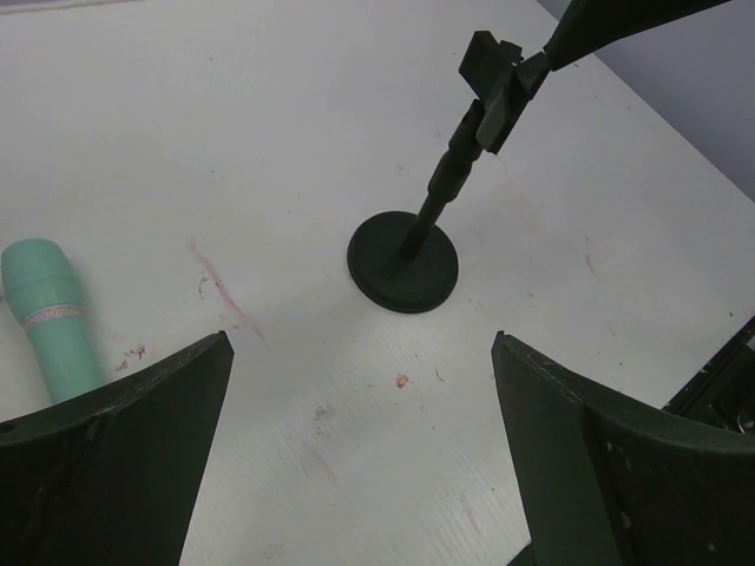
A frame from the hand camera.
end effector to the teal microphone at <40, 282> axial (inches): 5.0
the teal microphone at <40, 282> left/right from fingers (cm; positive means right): -23.2
